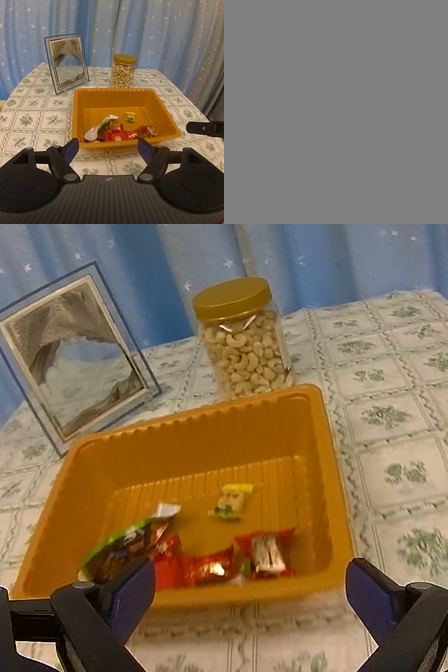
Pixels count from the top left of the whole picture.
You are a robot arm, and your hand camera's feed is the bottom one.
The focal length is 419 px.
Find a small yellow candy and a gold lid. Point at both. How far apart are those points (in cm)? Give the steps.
Small yellow candy: pixel (232, 501), depth ≈ 38.0 cm
Gold lid: pixel (232, 298), depth ≈ 44.2 cm
Offset across the image ≈ 21.9 cm
Depth offset = 44.2 - 38.0 = 6.2 cm
Straight-line distance = sqrt(offset across the image^2 + depth offset^2) = sqrt(21.9^2 + 6.2^2) = 22.8 cm
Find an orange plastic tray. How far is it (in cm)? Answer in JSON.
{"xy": [67, 503], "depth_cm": 38.4}
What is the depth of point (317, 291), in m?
0.745
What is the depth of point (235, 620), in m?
0.305
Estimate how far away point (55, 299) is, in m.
0.482
